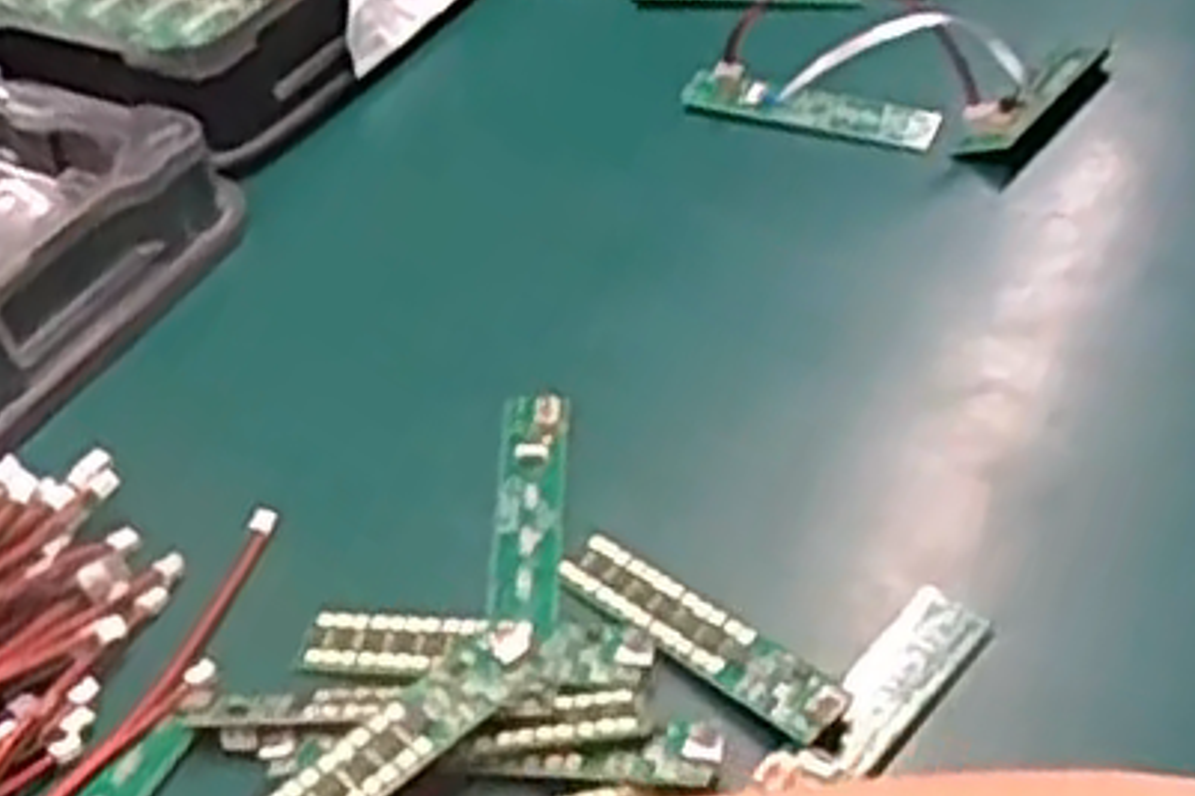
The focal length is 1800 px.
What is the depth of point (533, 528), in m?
0.461
